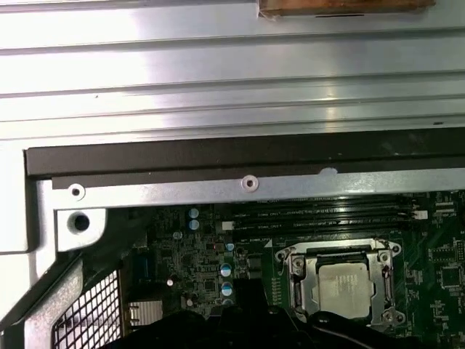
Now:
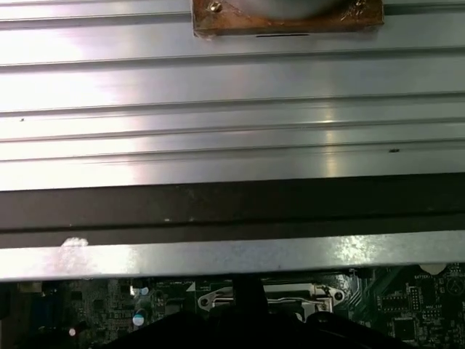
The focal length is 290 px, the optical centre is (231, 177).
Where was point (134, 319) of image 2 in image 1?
[222, 271]
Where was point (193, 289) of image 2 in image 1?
[270, 245]
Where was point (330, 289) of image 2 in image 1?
[389, 242]
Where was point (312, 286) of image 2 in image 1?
[373, 241]
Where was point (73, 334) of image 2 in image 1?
[170, 284]
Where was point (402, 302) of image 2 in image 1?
[450, 254]
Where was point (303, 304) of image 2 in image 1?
[367, 255]
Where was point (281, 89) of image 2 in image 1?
[338, 66]
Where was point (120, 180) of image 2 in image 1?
hidden
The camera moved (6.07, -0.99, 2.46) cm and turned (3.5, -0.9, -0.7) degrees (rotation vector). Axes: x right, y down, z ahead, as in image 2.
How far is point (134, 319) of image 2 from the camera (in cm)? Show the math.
In image 1: (222, 271)
Lens distortion: small
Without the rotation = (222, 271) rotated by (-3.5, 0.9, 0.7) degrees = (225, 291)
Shift in x = 225 - 134 = 91 px
Pixels from centre = 225 - 231 = -6 px
Depth = (focal length × move right - pixels from centre × move ahead) / shift = (290 × 6.07 - (-6) × 2.46) / 91 = (1760.3 - (-14.76)) / 91 = 1775.06 / 91 = 19.5 cm
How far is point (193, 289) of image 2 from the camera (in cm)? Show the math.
In image 1: (270, 245)
Lens distortion: small
Without the rotation = (270, 245) rotated by (-3.5, 0.9, 0.7) degrees = (274, 265)
Shift in x = 274 - 193 = 81 px
Pixels from centre = 274 - 231 = 43 px
Depth = (focal length × move right - pixels from centre × move ahead) / shift = (290 × 6.07 - 43 × 2.46) / 81 = (1760.3 - 105.78) / 81 = 1654.52 / 81 = 20.4 cm
